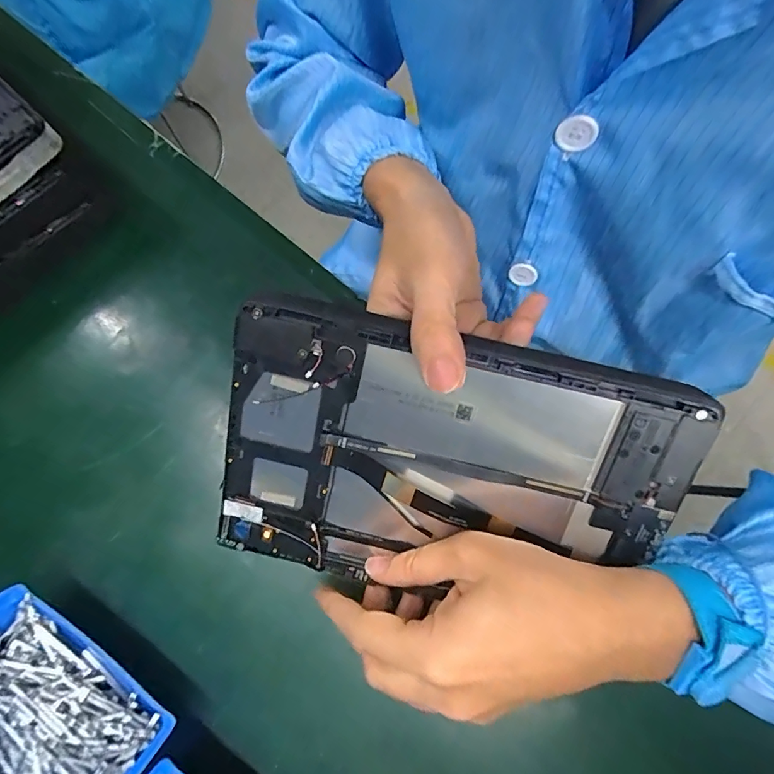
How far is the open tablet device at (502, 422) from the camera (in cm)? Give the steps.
Endpoints: (229, 403), (681, 505)
Real span ≈ 25.2 cm
Span in the image = √((681 - 229)² + (505 - 403)²) = 463 px
Focal length ≈ 460 px
Depth = focal length · real span / span in the image = 460 · 25.2 / 463 = 25.0 cm
